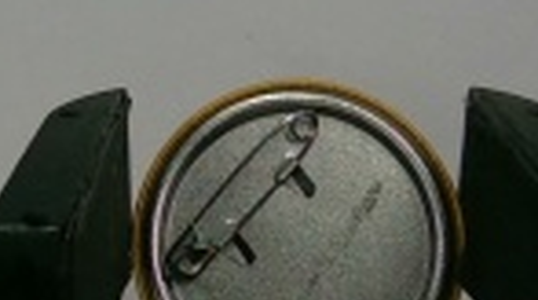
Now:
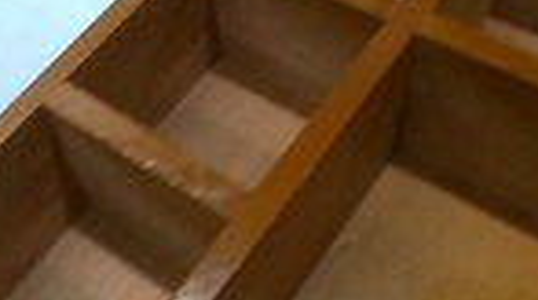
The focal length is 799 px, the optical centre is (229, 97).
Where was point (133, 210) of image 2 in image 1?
out of view
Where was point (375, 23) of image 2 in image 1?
out of view
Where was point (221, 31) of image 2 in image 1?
out of view
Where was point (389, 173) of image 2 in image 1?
out of view
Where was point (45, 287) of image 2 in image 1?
out of view
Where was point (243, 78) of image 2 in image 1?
out of view
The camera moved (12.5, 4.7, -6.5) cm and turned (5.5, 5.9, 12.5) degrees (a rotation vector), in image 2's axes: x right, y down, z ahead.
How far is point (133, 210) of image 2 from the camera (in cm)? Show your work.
In image 1: out of view, so can't triangulate
Depth by eye ~ 19.9 cm
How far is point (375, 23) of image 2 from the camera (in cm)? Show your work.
In image 1: out of view, so can't triangulate
Depth by eye ~ 19.5 cm
